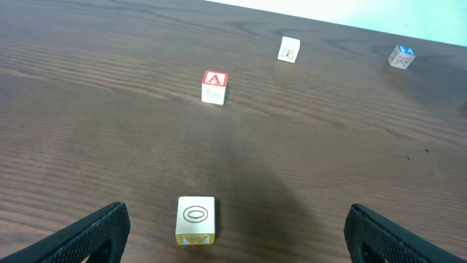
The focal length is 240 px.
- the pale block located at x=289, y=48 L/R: right
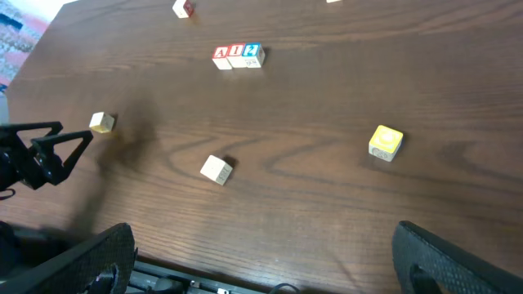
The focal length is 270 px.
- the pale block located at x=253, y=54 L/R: left
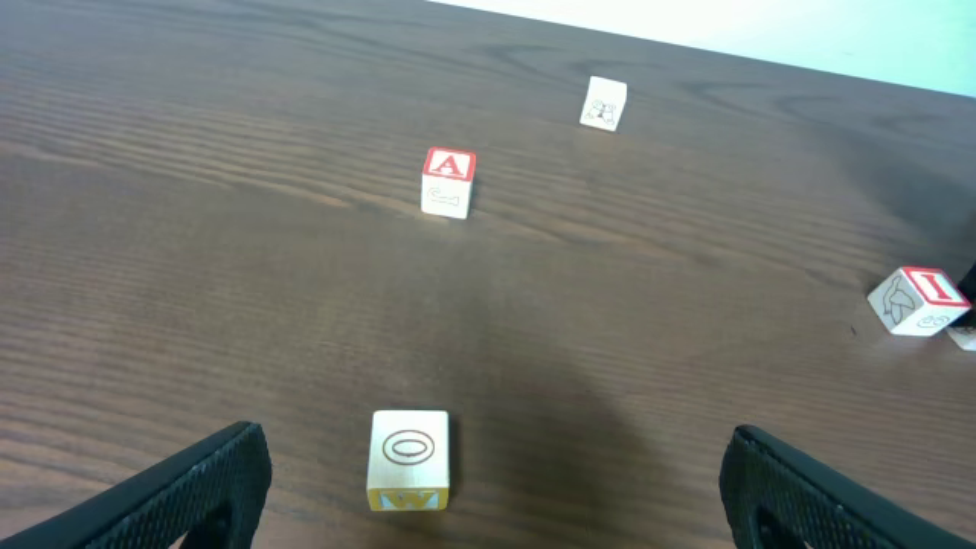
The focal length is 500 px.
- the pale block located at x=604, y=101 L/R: right
